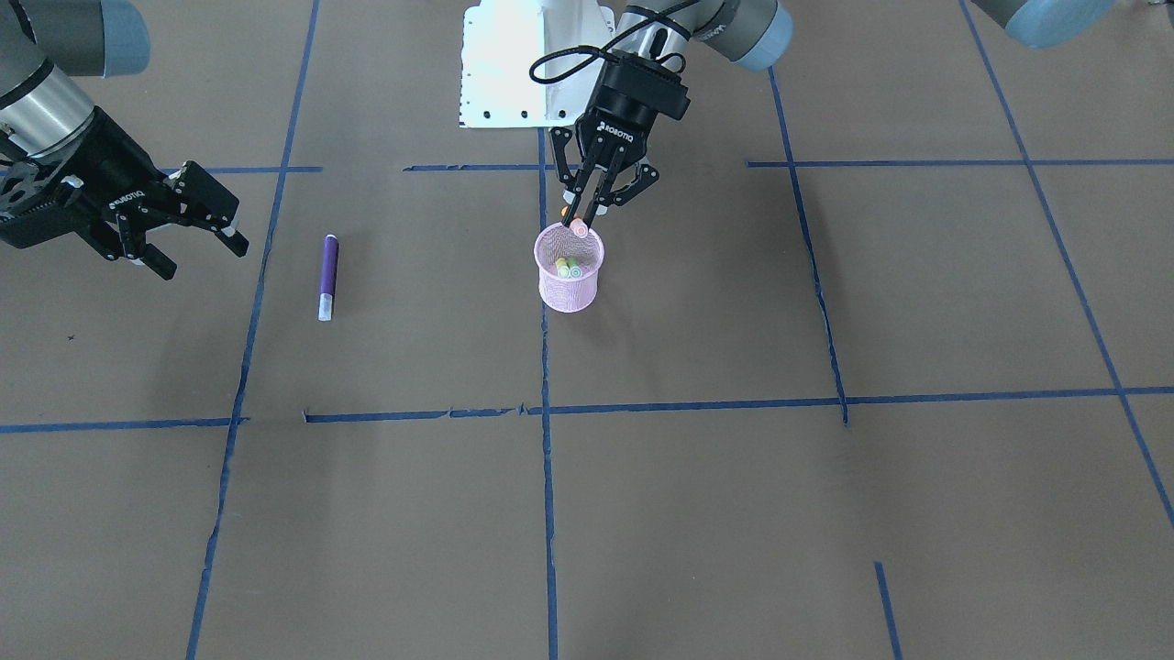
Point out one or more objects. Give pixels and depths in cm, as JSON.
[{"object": "purple highlighter pen", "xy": [330, 254], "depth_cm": 90.8}, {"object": "pink mesh pen holder", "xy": [569, 273], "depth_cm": 80.5}]
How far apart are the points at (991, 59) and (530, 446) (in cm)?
106.7
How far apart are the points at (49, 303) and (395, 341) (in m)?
0.476
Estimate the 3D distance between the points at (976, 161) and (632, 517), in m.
0.811
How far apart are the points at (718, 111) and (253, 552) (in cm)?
93.6
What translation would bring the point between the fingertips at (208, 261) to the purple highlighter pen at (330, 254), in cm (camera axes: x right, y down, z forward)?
3.3, -3.8, 23.7
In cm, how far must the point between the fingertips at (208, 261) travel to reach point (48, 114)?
19.5
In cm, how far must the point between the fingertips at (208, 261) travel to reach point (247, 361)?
21.3
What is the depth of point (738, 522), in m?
0.786
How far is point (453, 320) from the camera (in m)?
0.882
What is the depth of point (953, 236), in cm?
97.1
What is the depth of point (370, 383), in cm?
84.1
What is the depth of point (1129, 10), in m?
1.203
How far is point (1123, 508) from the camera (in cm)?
81.2
